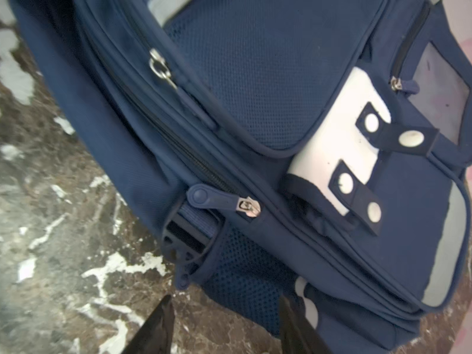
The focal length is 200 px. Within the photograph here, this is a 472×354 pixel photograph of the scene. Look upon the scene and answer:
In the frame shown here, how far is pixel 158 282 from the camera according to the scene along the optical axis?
141 millimetres

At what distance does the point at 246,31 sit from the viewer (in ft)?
0.38

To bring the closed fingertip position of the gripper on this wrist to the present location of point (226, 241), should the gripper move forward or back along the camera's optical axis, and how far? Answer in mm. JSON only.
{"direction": "forward", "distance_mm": 31}

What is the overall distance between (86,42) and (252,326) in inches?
8.72

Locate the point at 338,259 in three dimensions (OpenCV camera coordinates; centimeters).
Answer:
(7.2, 5.5, 14.4)

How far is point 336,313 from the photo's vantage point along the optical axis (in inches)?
5.92

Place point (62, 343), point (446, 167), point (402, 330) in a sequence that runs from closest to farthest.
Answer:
1. point (62, 343)
2. point (402, 330)
3. point (446, 167)

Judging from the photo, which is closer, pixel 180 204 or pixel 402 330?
pixel 180 204

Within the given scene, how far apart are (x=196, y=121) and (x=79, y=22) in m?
0.07

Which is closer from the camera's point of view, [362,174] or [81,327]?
[81,327]

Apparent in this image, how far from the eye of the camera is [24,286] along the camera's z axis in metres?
0.11

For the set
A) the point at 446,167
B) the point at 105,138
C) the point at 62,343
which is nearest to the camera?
the point at 105,138

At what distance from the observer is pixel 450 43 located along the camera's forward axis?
0.725 ft

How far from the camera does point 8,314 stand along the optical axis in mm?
105

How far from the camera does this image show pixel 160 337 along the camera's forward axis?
0.229 feet

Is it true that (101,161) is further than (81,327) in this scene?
No

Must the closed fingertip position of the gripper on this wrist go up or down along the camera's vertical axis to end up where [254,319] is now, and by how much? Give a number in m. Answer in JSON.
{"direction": "down", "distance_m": 0.037}

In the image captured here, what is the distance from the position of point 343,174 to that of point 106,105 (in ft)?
0.50

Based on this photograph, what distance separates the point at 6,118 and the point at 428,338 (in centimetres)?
53.2

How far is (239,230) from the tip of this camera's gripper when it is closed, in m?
0.04

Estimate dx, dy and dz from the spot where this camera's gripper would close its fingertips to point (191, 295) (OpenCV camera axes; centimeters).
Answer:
(-2.8, 3.5, 5.8)

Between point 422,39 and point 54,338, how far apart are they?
1.213ft

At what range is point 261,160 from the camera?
0.12 metres

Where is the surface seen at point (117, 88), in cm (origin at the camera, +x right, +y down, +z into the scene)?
(-6.3, -4.4, 10.1)

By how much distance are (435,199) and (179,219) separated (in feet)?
0.77

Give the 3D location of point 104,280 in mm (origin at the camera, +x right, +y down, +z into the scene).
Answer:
(-87, 64, 126)

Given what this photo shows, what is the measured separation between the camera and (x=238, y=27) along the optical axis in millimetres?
112
